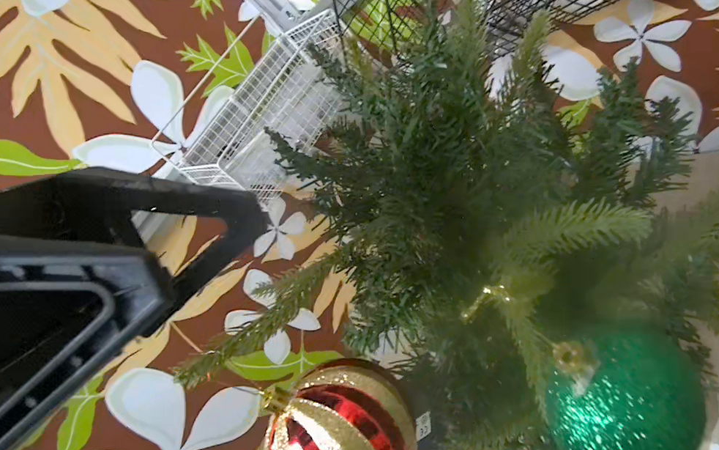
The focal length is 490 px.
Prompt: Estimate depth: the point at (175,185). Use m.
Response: Depth: 0.208 m.

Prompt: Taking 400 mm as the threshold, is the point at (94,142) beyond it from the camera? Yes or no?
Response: yes

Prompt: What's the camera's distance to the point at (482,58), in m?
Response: It's roughly 0.244 m from the lens.

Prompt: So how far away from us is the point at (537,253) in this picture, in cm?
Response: Roughly 22.1 cm.

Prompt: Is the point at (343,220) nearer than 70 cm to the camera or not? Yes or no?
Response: yes

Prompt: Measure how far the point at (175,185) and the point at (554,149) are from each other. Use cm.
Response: Looks like 17.5 cm.

